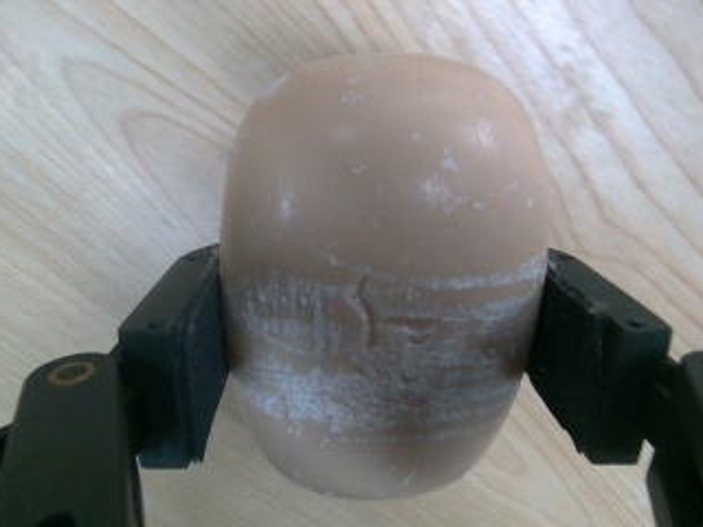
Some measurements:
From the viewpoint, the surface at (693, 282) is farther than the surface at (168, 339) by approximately 5.7 cm.
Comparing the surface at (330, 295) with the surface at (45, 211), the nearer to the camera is the surface at (330, 295).
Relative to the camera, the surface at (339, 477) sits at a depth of 8.4 cm.
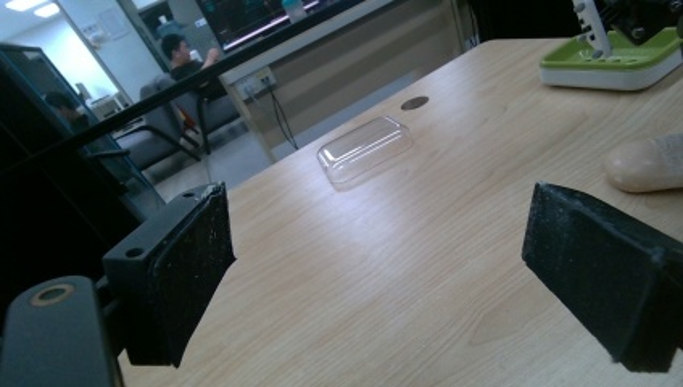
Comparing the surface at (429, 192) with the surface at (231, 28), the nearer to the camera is the surface at (429, 192).
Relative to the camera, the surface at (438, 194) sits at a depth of 38.4 cm.
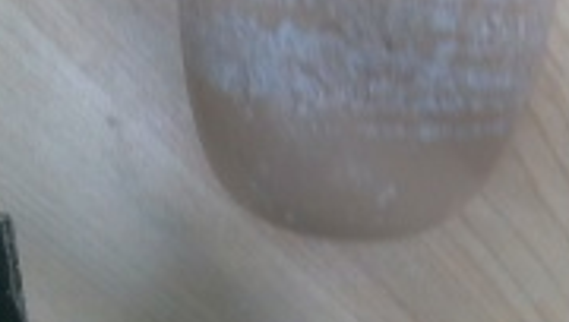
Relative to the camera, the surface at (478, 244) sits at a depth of 14.6 cm.
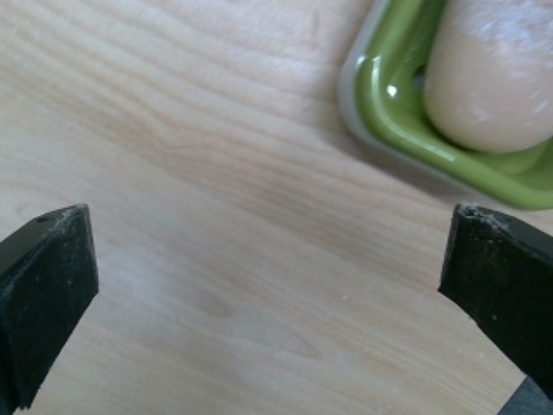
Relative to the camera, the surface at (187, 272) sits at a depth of 16.9 cm.
